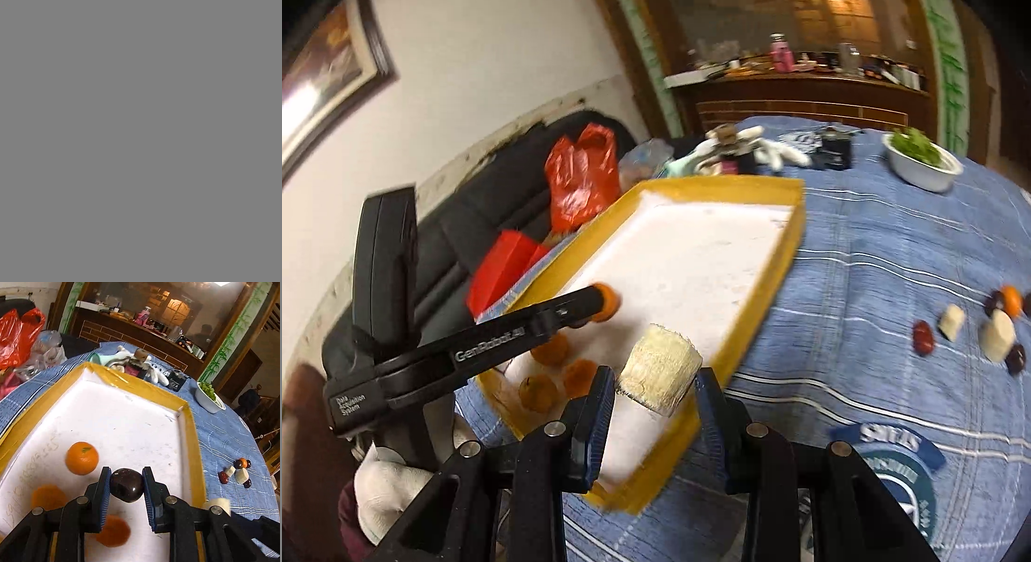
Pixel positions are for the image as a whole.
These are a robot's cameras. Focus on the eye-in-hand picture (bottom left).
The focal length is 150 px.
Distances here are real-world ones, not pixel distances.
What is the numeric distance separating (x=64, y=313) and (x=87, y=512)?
66.19 inches

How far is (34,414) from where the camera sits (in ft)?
0.505

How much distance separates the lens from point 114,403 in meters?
0.266

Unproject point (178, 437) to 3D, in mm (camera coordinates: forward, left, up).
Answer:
(272, -72, -28)

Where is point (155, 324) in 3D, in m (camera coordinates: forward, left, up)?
(1.149, -0.160, 0.876)

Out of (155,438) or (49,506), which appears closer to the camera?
(49,506)

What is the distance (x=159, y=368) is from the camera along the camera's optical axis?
0.578m

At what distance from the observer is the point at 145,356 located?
34.5 cm

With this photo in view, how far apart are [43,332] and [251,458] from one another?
1340mm

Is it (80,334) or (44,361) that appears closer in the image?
(44,361)

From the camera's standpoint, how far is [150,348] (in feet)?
3.636

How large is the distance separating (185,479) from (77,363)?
1.082 feet

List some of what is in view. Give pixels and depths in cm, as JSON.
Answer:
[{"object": "dark round fruit", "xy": [126, 485], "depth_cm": 9.9}]

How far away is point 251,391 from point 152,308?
2765 mm

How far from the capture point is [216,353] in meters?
1.182

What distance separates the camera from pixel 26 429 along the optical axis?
0.468ft

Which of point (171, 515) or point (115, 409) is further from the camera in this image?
point (115, 409)

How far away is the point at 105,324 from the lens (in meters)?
1.012
